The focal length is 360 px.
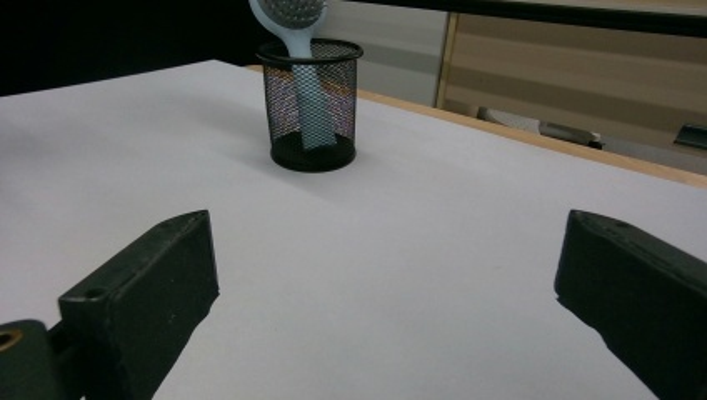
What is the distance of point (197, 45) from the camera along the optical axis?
3.477ft

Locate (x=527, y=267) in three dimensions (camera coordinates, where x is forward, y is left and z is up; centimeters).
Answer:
(23.3, -11.3, -4.4)

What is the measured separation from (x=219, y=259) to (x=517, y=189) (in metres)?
0.25

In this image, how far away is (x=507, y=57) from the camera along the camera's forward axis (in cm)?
130.6

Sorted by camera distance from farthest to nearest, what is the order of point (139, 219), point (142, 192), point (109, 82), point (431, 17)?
point (431, 17), point (109, 82), point (142, 192), point (139, 219)

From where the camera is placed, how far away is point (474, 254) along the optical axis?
24.1 centimetres

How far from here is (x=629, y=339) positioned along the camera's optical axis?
7.4cm

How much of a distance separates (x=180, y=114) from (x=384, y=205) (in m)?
0.29

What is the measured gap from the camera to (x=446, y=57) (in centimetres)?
142.1

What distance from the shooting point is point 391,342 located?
183 millimetres

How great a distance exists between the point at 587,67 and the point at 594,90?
8.1cm

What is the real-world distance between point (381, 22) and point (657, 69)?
37.64 inches

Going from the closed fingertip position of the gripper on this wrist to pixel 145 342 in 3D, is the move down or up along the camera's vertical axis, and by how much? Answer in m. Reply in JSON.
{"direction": "down", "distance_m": 0.019}

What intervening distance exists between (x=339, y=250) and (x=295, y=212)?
0.05 m

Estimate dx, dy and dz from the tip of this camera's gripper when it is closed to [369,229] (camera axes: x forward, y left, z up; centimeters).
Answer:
(14.8, -0.3, -1.5)

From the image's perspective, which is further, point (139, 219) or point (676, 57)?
point (676, 57)

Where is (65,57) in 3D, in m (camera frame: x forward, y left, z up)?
(0.797, 0.635, 0.315)

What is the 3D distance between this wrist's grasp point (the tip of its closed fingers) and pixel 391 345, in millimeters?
96

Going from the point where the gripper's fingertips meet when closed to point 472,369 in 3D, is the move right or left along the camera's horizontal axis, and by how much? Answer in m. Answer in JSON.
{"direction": "right", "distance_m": 0.048}

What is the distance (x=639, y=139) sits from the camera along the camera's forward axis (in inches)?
46.68

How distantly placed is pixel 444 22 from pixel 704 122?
86.9 cm

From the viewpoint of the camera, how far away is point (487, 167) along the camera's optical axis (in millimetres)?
350

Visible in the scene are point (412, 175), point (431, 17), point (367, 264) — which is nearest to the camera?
point (367, 264)

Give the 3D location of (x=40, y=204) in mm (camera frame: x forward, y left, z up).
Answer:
(269, 233, -3)

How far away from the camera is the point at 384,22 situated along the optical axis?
1476 mm

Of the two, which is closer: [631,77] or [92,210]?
[92,210]

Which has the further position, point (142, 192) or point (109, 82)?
point (109, 82)
